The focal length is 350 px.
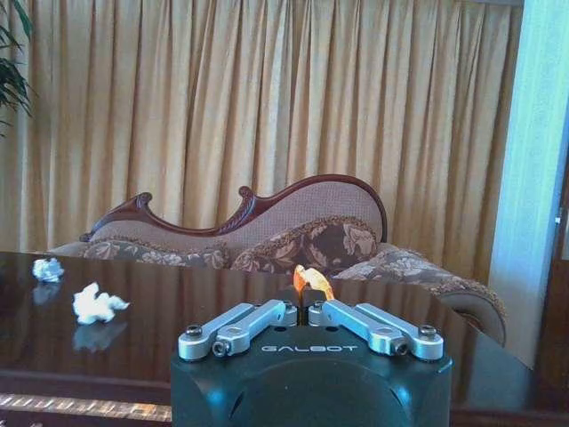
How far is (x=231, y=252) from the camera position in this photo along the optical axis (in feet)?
5.978

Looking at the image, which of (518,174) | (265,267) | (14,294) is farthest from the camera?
(518,174)

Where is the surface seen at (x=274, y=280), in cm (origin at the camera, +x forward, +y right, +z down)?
(70.5, -1.3, 13.2)

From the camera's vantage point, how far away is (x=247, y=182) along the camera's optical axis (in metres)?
2.440

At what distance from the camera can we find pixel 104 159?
8.088ft

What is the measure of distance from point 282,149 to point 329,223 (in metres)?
0.918

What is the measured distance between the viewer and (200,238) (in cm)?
191.5

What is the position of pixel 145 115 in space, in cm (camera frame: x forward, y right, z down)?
(244.6, -95.4, -70.8)

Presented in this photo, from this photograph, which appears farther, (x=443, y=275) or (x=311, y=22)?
(x=311, y=22)

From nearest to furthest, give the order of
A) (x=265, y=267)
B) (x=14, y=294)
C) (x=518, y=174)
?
(x=14, y=294)
(x=265, y=267)
(x=518, y=174)

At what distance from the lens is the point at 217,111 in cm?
242.8

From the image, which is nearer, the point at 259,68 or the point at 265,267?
the point at 265,267

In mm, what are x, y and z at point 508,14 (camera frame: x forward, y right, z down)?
(2429, 1606, -1412)

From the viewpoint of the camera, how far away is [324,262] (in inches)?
65.82

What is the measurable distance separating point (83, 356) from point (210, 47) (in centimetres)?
243.7

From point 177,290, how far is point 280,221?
1.313m

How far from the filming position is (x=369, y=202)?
6.366 feet

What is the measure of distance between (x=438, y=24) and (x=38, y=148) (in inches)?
116.46

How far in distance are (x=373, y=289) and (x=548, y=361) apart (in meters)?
1.533

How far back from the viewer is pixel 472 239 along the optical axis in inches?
100.61

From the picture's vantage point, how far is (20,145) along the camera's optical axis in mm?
2404

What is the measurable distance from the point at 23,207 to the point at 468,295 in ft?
9.099

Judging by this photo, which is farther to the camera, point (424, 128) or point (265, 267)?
point (424, 128)
